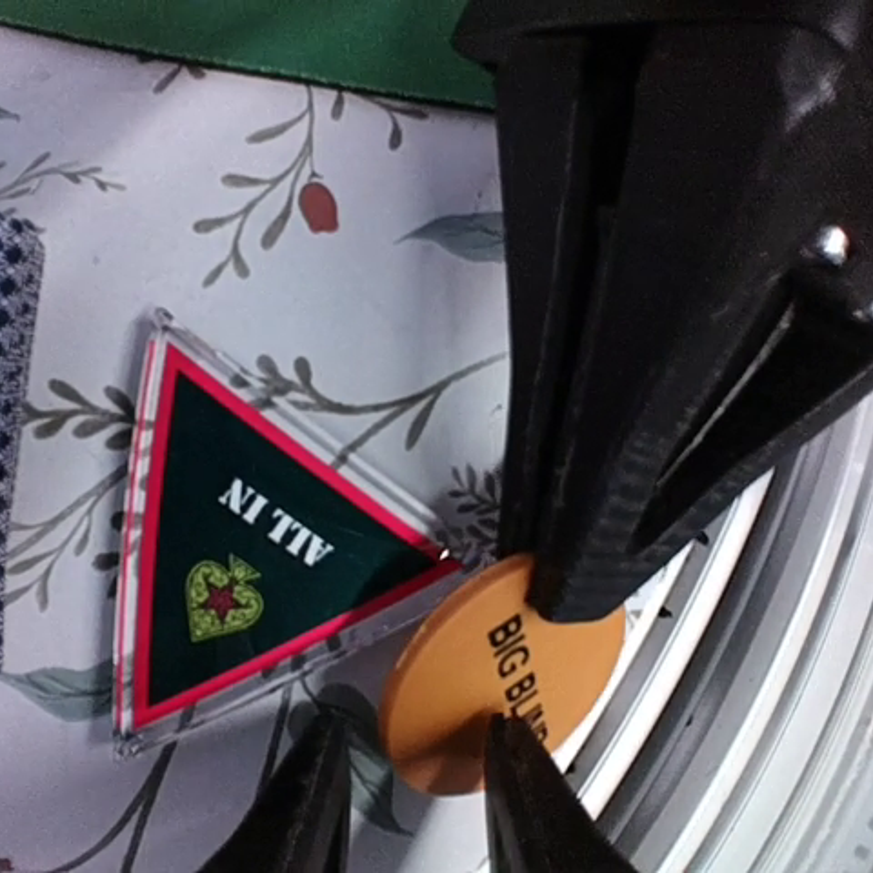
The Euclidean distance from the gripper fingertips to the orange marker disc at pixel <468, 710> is 0.5 inches.
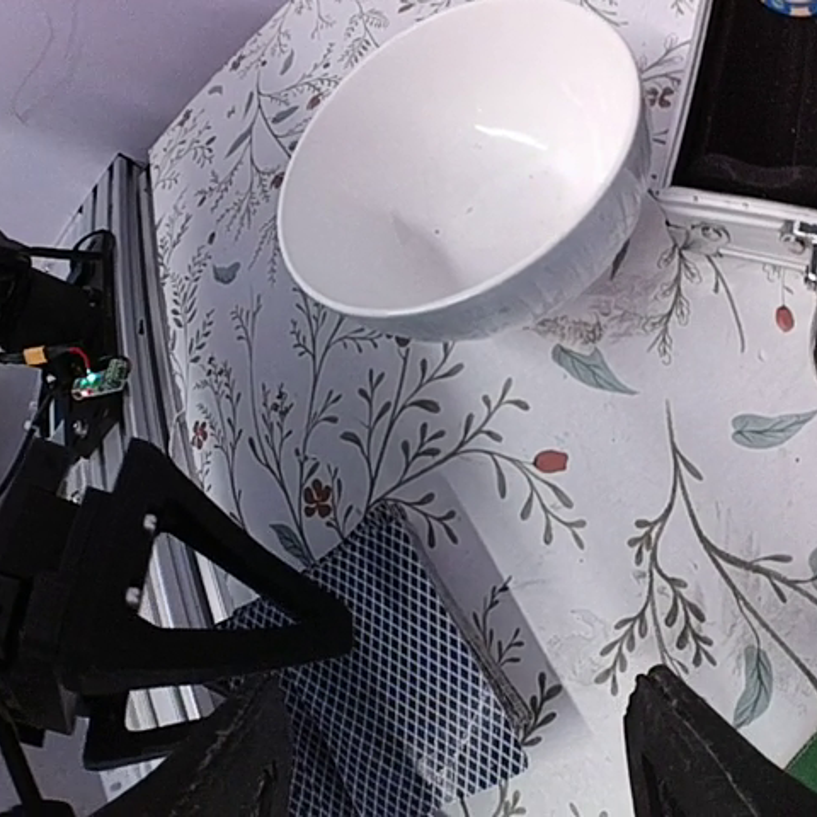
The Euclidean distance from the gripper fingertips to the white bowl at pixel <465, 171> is 7.1 inches.
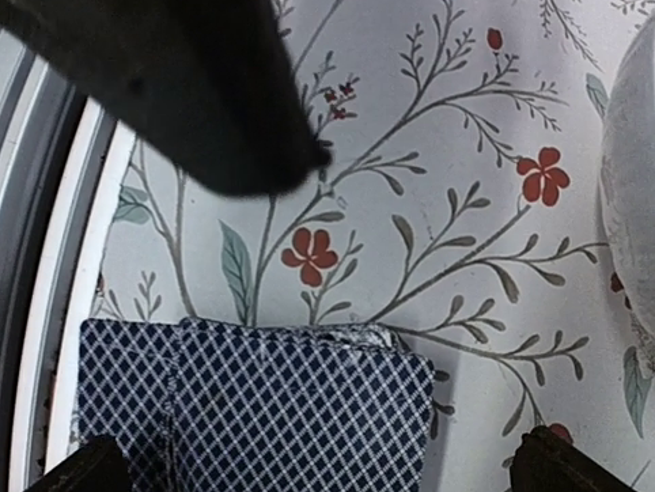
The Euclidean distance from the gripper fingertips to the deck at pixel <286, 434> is 0.5 inches.
